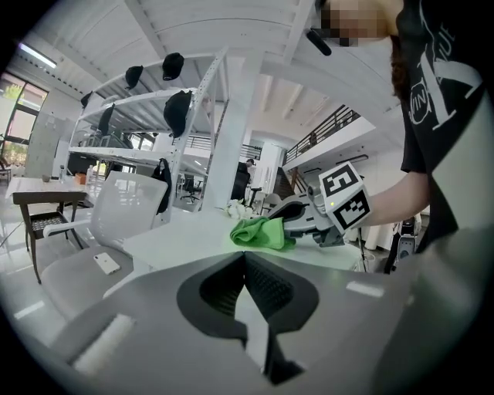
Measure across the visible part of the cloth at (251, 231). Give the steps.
True size: about 10.0 cm
Endpoints: (232, 230), (284, 234)
Apparent size = sqrt((284 - 232)^2 + (234 - 230)^2) = 52 px
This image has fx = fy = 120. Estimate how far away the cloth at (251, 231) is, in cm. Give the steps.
Distance = focal length * true size / apparent size = 120 * 10.0 / 52 = 23.1 cm
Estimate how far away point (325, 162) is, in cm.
386.4
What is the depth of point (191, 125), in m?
0.526
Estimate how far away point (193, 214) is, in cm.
54.1
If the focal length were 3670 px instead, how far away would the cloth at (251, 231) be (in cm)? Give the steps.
Distance = focal length * true size / apparent size = 3670 * 10.0 / 52 = 705.8 cm
